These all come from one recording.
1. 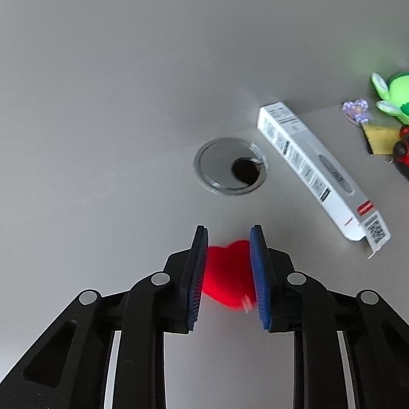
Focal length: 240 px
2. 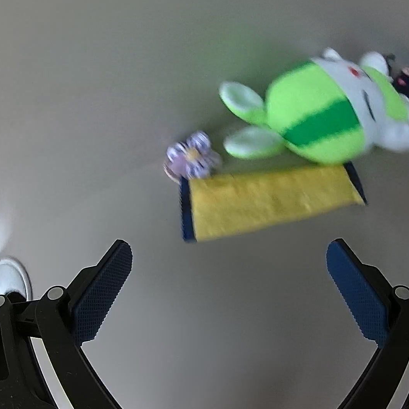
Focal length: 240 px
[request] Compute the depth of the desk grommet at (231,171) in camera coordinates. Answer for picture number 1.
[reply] approx. 0.20 m
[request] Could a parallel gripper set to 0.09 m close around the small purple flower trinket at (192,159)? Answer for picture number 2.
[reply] yes
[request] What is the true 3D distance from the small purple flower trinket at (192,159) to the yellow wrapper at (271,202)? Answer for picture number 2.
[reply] approx. 0.07 m
